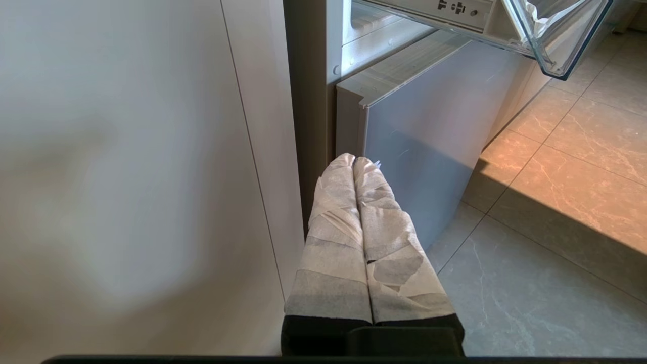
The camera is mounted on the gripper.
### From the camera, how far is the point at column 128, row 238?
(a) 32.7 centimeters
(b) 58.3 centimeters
a

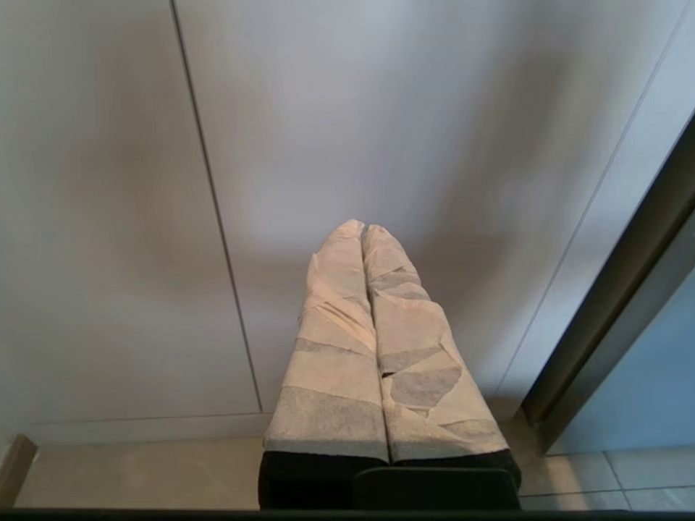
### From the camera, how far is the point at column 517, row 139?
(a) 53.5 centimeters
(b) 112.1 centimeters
a

